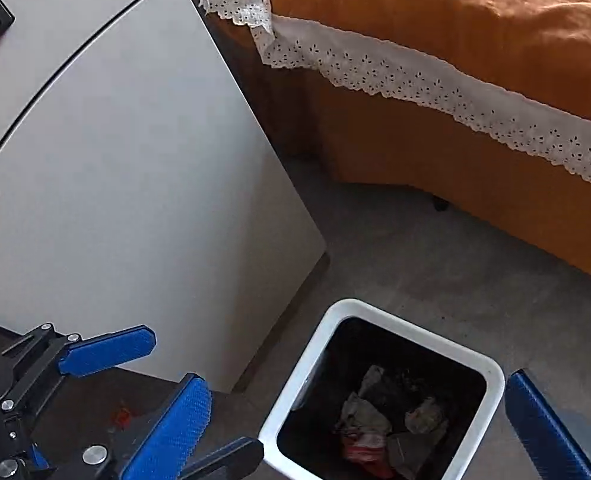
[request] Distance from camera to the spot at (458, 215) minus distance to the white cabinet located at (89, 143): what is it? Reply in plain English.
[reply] The spot at (458, 215) is farther by 43.8 cm.
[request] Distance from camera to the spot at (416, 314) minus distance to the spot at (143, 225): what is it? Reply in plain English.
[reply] The spot at (416, 314) is farther by 29.2 cm.
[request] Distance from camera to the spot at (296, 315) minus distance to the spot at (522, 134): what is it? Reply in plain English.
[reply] The spot at (296, 315) is farther by 38.5 cm.
